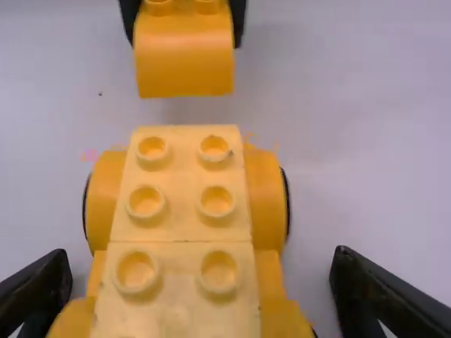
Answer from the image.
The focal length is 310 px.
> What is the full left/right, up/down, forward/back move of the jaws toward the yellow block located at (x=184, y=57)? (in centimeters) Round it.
Head 1 centimeter left, 6 centimeters up and 3 centimeters forward.
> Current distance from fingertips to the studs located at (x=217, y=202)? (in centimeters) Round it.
The gap is 3 centimeters.
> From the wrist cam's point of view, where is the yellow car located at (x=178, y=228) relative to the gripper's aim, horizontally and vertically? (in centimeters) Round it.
Needs 1 centimeter left and 3 centimeters up to point at the yellow car located at (x=178, y=228).
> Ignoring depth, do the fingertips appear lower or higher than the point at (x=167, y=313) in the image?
In the image, the fingertips appear higher than the point at (x=167, y=313).
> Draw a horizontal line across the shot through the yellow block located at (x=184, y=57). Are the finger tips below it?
Yes.
